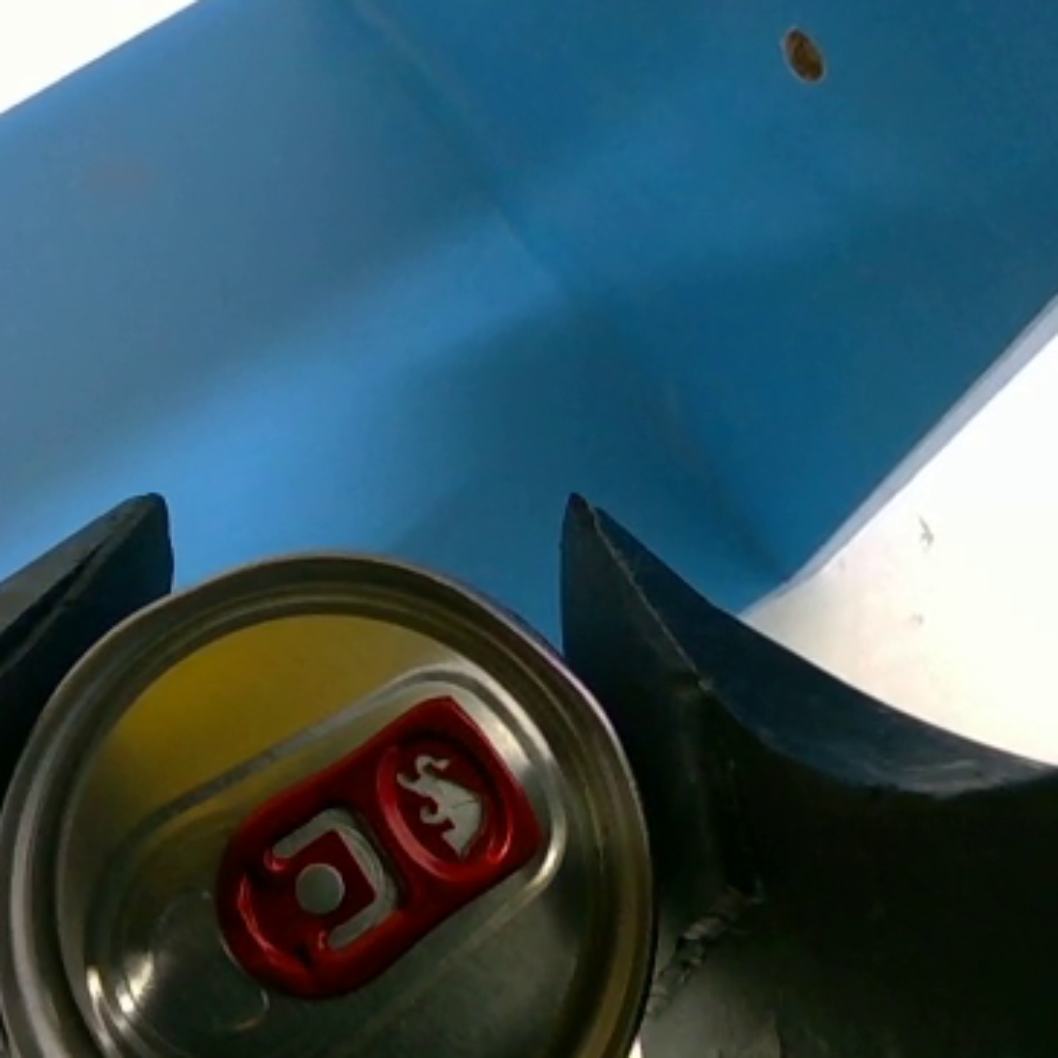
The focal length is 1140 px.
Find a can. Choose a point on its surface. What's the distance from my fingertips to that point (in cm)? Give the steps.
Where the fingertips would meet: at (368, 535), depth ≈ 14.9 cm
Can: at (323, 847), depth ≈ 8.6 cm
Forward = object depth - fingertip depth = 8.6 - 14.9 = -6.3 cm
Right of the fingertips ≈ -0.1 cm
Down from the fingertips ≈ 1.6 cm
Straight-line distance = sqrt(forward^2 + right^2 + down^2) = sqrt((-6.3)^2 + (-0.1)^2 + 1.6^2) = 6.5 cm
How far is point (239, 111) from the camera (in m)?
0.280
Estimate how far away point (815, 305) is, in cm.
15.2
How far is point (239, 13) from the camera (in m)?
0.292
